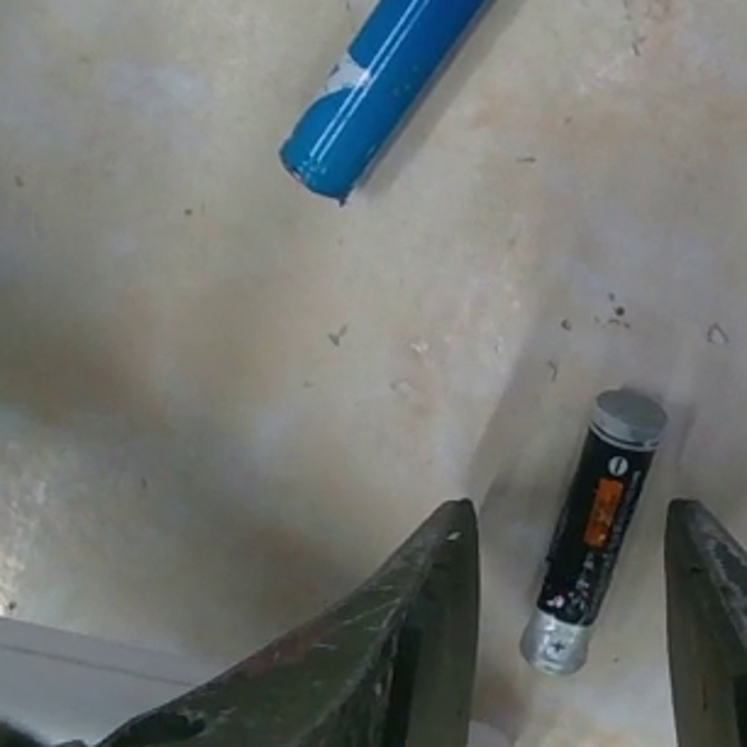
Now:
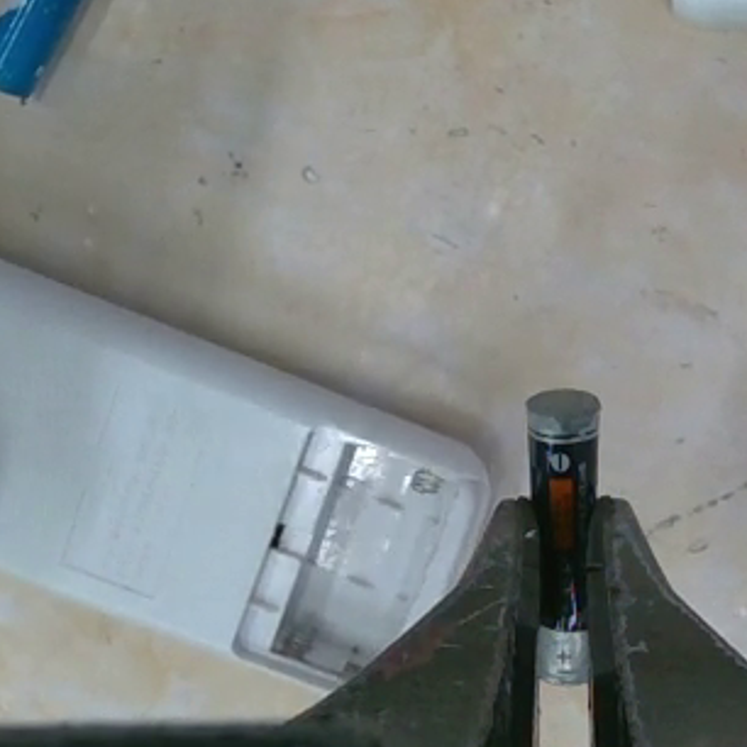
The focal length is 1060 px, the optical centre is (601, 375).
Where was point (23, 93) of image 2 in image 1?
[343, 193]
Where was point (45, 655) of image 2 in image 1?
out of view
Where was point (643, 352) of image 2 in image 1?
out of view
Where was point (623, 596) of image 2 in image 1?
on the gripper
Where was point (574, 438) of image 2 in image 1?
moved
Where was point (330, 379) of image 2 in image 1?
hidden
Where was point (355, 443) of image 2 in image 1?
hidden
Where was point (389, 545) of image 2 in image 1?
out of view
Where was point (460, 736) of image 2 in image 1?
on the gripper
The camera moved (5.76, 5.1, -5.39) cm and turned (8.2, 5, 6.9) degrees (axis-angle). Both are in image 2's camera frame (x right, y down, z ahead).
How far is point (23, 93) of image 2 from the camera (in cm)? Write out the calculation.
In image 1: (343, 193)
Lens distortion: small
Without the rotation = (343, 193) rotated by (-8.2, -5, -6.9) degrees = (235, 382)
Shift in y = 382 - 93 = 289 px
Pixels from centre = 382 - 375 = 7 px
Depth = (focal length * move down - pixels from centre * move ahead) / shift = (1060 * 5.1 - 7 * (-5.39)) / 289 = (5406 - (-37.73)) / 289 = 5443.73 / 289 = 18.8 cm
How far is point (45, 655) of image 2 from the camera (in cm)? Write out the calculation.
In image 1: out of view, so can't triangulate
Estimated depth ≈ 21.6 cm
